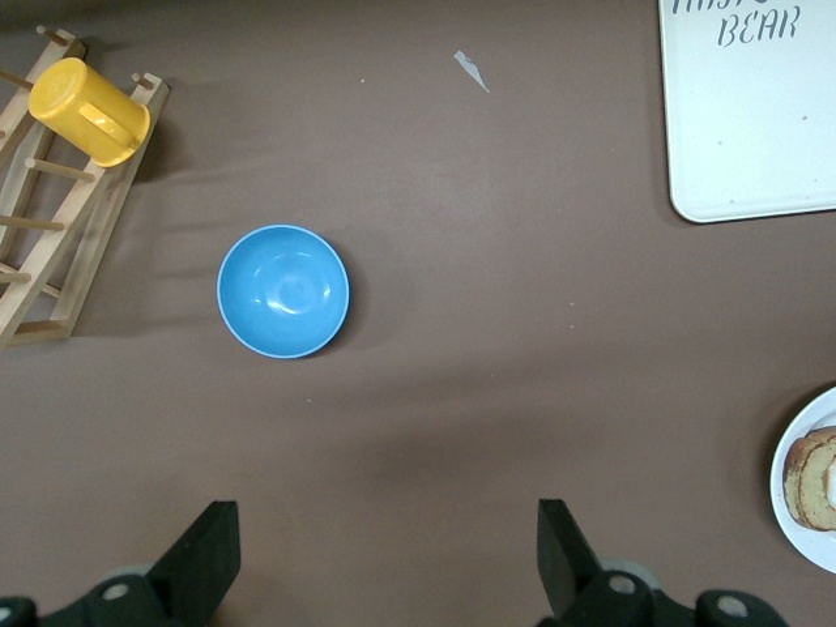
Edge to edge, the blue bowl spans 13.5 cm.
